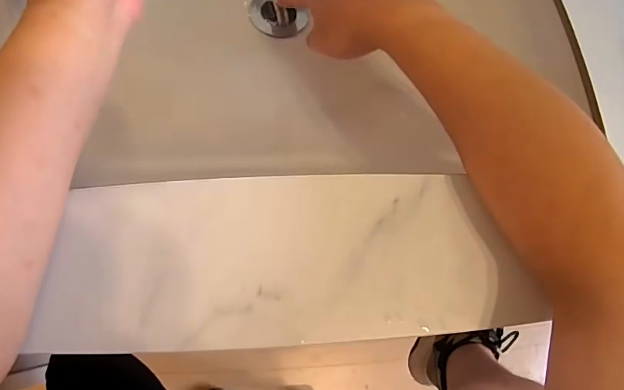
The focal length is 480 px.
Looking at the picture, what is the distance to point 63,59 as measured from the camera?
0.200 m

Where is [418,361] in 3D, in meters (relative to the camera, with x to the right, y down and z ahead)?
(0.166, 0.238, 0.667)

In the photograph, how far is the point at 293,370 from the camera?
0.974 meters

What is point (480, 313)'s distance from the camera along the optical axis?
0.261 metres

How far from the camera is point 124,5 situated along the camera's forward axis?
23.2 cm

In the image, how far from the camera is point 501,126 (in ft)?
0.801

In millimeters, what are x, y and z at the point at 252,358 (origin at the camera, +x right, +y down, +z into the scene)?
(-120, 345, 964)

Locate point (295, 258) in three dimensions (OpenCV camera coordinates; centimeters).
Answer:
(-0.9, 3.3, 24.9)

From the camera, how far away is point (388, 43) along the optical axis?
1.004ft

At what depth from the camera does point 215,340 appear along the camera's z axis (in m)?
0.232

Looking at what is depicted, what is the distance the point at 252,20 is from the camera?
43.6cm

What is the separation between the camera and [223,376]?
36.95 inches
